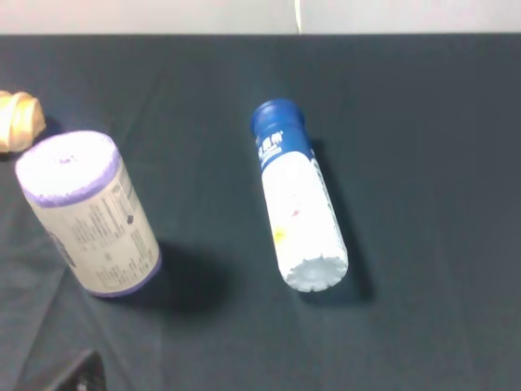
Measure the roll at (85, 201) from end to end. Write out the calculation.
Real size ≈ 12.7 cm
Opposite edges: (53, 137), (131, 293)
Size in the image = √((131 − 53)² + (293 − 137)²) = 174 px
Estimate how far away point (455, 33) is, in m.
0.653
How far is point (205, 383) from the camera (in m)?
0.380
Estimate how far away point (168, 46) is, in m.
0.672
